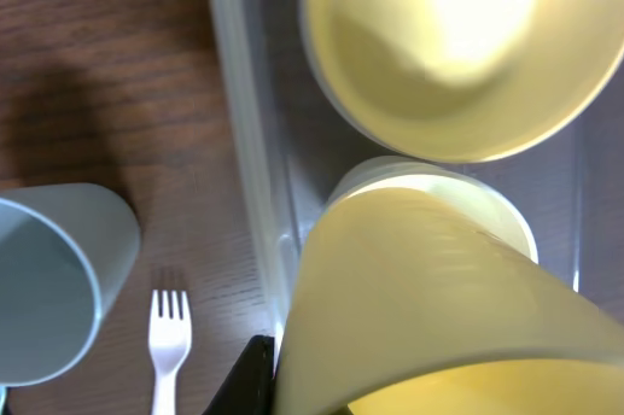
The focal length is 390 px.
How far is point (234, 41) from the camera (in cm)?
19.8
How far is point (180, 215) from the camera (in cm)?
22.1
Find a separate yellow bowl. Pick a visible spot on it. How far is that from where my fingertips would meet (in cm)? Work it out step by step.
Where the fingertips would meet: pixel (268, 356), depth ≈ 9.5 cm
Separate yellow bowl: pixel (454, 97), depth ≈ 18.6 cm
Forward = object depth - fingertip depth = 18.6 - 9.5 = 9.1 cm
Right of the fingertips ≈ 8.8 cm
Down from the fingertips ≈ -9.1 cm
Total distance = sqrt(forward^2 + right^2 + down^2) = sqrt(9.1^2 + 8.8^2 + (-9.1)^2) = 15.6 cm
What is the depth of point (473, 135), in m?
0.164
